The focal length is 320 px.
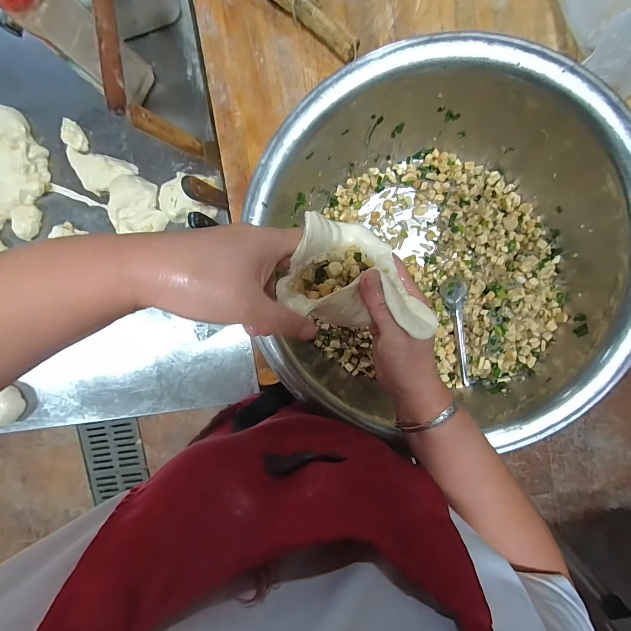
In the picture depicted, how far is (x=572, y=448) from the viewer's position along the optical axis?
50.04 inches

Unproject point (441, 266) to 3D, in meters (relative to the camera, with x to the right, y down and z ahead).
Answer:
(0.198, -0.075, 0.489)

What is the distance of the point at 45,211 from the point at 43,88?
213mm

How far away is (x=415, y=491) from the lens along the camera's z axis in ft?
0.757

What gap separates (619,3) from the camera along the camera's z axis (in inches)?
16.77

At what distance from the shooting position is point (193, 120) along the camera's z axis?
569 mm

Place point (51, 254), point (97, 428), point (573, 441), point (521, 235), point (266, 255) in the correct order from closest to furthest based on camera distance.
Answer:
1. point (51, 254)
2. point (266, 255)
3. point (521, 235)
4. point (573, 441)
5. point (97, 428)

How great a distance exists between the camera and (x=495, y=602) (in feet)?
0.586

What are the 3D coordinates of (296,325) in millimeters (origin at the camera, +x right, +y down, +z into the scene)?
(-12, 8, 232)

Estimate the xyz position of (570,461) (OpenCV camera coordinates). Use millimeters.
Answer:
(1067, 612, 1262)

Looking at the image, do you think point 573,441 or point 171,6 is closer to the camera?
point 171,6

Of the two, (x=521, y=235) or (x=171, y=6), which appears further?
(x=171, y=6)

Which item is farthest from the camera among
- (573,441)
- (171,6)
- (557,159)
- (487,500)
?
(573,441)

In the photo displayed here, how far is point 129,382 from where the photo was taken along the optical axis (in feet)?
2.086

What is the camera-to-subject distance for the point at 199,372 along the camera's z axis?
60.7cm

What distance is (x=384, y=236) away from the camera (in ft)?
1.680

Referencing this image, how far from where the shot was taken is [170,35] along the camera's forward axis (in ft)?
1.876

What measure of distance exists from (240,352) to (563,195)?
547 mm

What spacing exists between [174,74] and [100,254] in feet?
1.862

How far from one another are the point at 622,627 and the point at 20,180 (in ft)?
5.599

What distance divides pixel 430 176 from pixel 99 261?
46.3cm

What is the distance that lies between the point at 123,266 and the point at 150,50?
24.31 inches

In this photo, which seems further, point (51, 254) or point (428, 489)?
point (428, 489)
